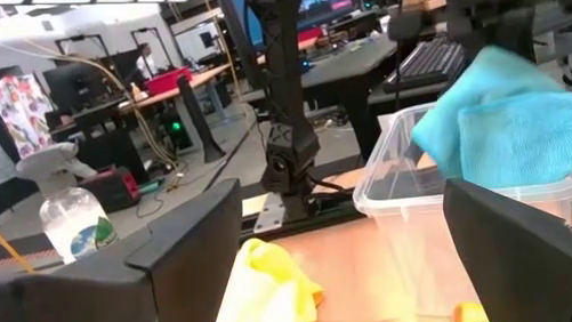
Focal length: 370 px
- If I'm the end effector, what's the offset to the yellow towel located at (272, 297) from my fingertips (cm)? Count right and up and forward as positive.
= (-5.4, -24.5, +22.0)
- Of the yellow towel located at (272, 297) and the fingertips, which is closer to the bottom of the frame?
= The yellow towel located at (272, 297)
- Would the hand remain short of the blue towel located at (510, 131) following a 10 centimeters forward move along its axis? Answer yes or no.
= Yes
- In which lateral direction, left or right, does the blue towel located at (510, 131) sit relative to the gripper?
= right
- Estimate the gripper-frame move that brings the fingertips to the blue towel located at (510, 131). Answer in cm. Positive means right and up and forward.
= (+14.4, -4.0, +17.6)
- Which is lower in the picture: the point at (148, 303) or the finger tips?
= The point at (148, 303)
